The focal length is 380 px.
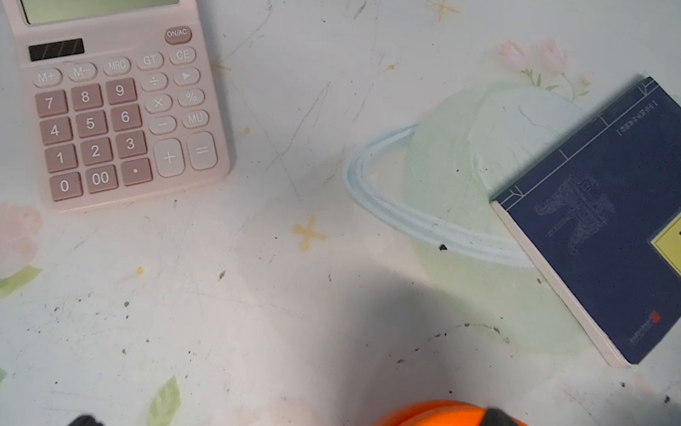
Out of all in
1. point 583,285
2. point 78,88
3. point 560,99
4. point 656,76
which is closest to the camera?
point 78,88

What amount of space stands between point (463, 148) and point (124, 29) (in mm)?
252

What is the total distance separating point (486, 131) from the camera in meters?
0.31

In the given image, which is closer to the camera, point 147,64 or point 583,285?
point 147,64

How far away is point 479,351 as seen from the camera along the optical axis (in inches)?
10.82

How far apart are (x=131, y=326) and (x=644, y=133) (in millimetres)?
397

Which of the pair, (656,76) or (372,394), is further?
(656,76)

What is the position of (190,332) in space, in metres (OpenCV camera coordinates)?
(-0.093, 0.068, 0.231)

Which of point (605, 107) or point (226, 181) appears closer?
point (226, 181)

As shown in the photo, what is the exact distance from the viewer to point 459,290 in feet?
0.92

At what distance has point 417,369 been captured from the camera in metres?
0.26

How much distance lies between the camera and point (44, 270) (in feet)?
0.71

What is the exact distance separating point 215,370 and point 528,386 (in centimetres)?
20.4

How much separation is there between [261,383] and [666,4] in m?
0.47

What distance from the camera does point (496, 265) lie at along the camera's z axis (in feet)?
0.95

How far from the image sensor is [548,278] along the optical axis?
292 millimetres

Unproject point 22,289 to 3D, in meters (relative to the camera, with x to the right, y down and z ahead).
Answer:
(-0.192, 0.043, 0.212)

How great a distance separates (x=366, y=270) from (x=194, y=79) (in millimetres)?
165

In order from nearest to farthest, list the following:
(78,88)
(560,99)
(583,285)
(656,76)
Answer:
(78,88) → (583,285) → (560,99) → (656,76)

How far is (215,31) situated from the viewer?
0.27 metres

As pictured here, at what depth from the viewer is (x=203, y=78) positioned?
0.805 ft

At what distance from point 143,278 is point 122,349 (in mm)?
40

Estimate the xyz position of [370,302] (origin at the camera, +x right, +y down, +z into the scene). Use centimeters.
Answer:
(1.8, 5.5, 26.2)
